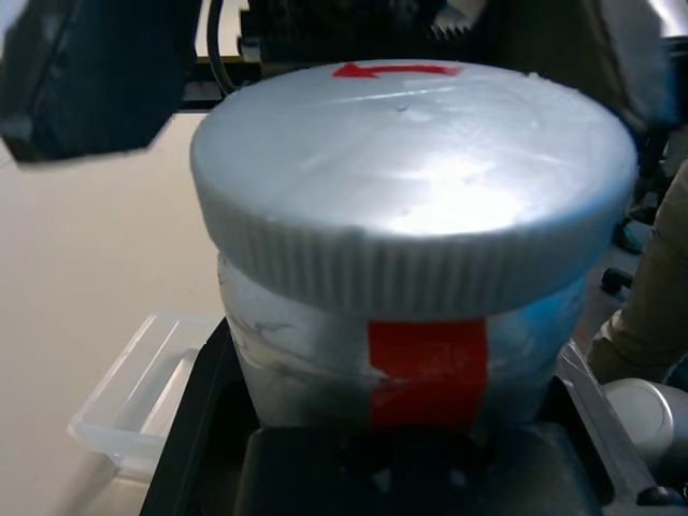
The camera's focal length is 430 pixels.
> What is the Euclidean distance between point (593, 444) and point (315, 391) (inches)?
1.9
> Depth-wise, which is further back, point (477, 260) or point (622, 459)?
point (622, 459)
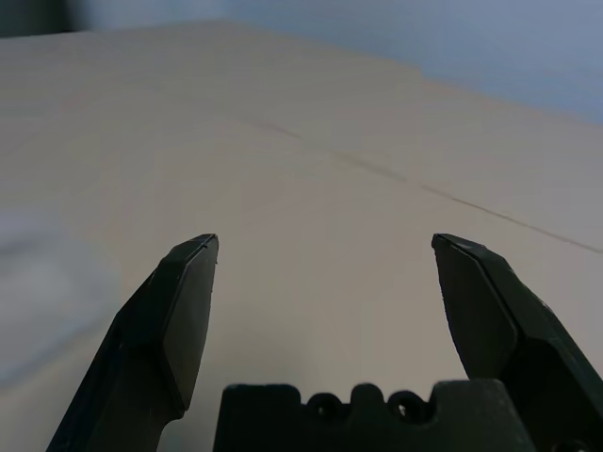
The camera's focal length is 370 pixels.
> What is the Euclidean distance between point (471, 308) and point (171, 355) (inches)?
3.1
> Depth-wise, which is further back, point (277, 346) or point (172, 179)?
point (172, 179)
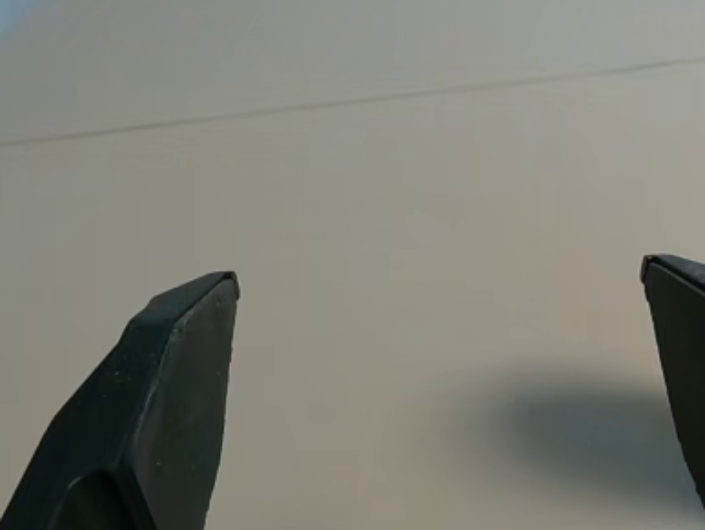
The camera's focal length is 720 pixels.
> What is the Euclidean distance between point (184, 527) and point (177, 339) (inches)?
1.0
